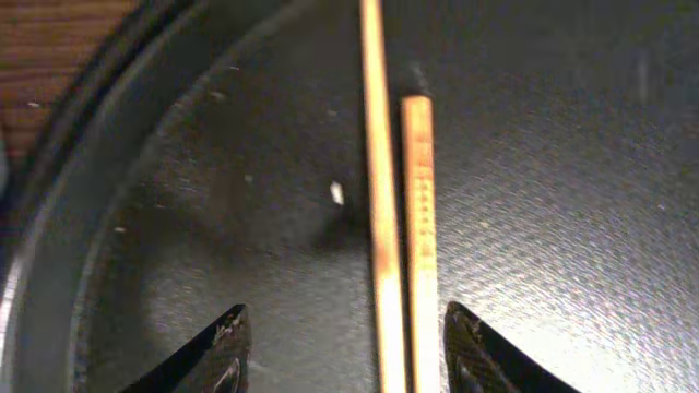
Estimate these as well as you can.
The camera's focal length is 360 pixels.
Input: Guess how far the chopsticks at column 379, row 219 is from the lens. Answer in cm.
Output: 11.5
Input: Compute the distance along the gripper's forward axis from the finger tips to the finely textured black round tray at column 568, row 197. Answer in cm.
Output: 3.9
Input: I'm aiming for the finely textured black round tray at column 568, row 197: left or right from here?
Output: right
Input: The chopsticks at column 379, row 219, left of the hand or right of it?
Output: right
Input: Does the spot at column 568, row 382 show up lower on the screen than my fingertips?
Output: yes
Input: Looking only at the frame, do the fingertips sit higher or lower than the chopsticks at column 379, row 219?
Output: lower
